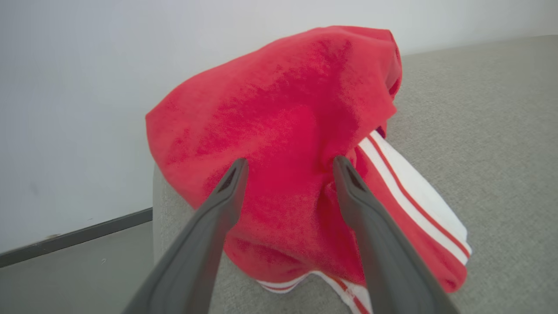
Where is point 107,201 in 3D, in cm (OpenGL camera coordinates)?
(-41.3, -11.3, -49.9)

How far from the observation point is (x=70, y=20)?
27.5cm

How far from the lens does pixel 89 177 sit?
1.509 ft

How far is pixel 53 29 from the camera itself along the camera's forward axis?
0.899 ft

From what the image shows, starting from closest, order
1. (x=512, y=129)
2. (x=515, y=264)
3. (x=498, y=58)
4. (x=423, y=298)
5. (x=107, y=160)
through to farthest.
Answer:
(x=423, y=298) < (x=515, y=264) < (x=512, y=129) < (x=498, y=58) < (x=107, y=160)

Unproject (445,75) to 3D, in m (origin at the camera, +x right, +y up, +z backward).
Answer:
(0.231, 0.110, -0.294)

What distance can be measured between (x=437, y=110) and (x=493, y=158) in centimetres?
7.4

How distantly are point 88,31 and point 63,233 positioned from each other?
0.489 metres

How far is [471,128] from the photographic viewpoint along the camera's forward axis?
21.8 cm

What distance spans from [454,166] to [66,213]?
0.736 metres

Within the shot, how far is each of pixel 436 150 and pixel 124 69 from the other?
1.470 feet

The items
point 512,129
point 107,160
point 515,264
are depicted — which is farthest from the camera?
point 107,160

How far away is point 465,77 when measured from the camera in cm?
28.5

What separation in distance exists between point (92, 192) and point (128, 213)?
0.093 metres

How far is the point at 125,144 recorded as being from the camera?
0.438 meters

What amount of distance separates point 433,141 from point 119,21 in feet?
1.399

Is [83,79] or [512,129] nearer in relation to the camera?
[512,129]

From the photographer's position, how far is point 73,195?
469 millimetres

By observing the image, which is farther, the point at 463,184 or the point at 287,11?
the point at 287,11

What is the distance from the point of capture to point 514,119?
226mm

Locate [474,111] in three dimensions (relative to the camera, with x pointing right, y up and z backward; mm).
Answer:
(219, 48, -236)

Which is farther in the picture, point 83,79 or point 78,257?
point 78,257

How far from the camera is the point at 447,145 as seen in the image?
20.2 centimetres
